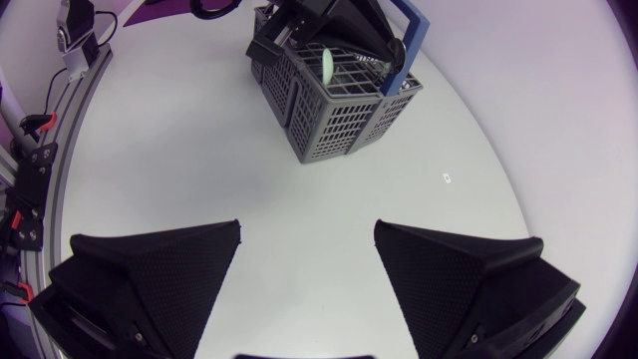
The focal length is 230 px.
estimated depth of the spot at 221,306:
186 millimetres
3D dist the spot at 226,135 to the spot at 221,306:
211 millimetres
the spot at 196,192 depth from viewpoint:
239 millimetres
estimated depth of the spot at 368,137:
291 millimetres
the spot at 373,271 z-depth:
241 millimetres
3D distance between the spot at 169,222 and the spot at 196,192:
48 millimetres
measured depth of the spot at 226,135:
287 millimetres
